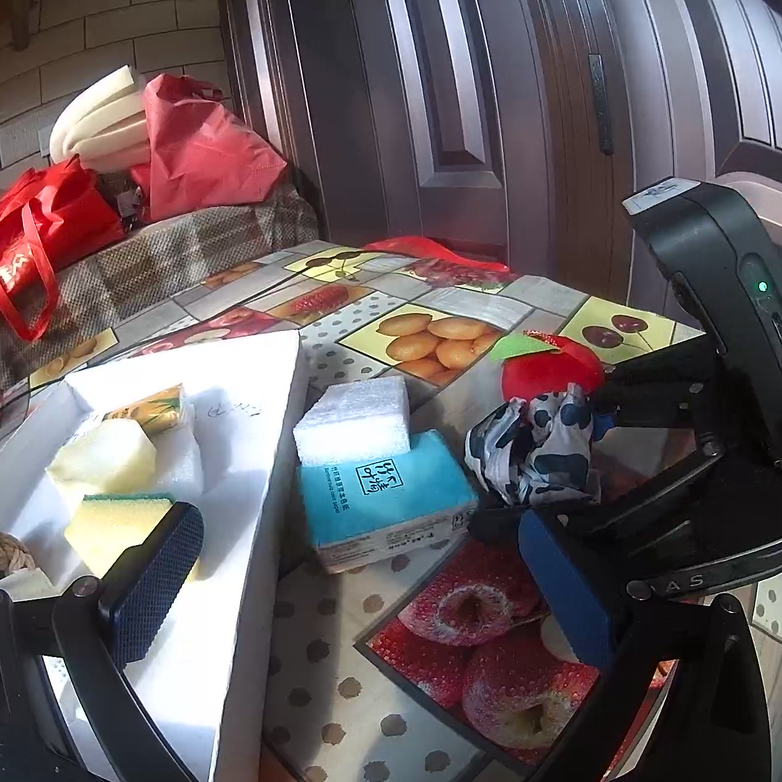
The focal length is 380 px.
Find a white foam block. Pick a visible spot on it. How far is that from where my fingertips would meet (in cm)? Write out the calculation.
Where the fingertips would meet: at (360, 504), depth ≈ 13.1 cm
White foam block: at (354, 415), depth ≈ 17.2 cm
Forward = object depth − fingertip depth = 17.2 − 13.1 = 4.1 cm
Right of the fingertips ≈ -0.3 cm
Down from the fingertips ≈ -3.0 cm
Straight-line distance = √(forward² + right² + down²) = √(4.1² + (-0.3)² + (-3.0)²) = 5.1 cm
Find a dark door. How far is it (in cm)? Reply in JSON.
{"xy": [490, 123], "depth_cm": 53.0}
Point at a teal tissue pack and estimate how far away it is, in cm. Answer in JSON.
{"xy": [377, 489], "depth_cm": 16.1}
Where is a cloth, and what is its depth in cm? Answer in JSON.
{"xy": [532, 445], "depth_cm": 15.7}
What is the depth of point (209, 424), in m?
0.261
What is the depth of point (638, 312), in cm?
30.4
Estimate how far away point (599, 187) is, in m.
0.359
